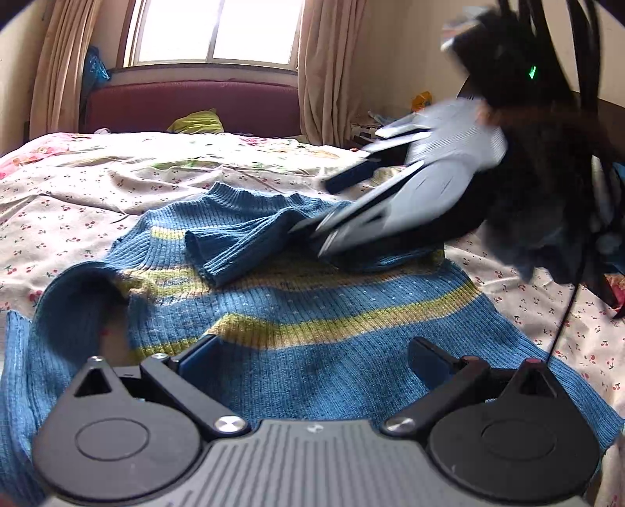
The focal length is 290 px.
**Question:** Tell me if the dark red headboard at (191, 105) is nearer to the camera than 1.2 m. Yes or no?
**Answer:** No

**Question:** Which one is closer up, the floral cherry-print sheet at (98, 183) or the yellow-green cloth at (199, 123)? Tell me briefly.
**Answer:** The floral cherry-print sheet is nearer.

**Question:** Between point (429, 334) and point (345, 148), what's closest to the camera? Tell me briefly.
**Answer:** Going with point (429, 334).

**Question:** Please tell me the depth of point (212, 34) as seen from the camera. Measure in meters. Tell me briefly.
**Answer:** Close to 1.580 m.

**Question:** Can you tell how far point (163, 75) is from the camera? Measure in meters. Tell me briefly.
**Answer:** Somewhere near 1.578 m.

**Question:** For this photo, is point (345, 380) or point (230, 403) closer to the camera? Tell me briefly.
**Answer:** I'd say point (230, 403).

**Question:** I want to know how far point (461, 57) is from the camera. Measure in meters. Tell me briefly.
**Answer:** About 0.070 m.

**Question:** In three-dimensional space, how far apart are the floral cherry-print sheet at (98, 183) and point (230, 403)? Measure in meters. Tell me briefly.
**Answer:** Straight line: 0.440 m.

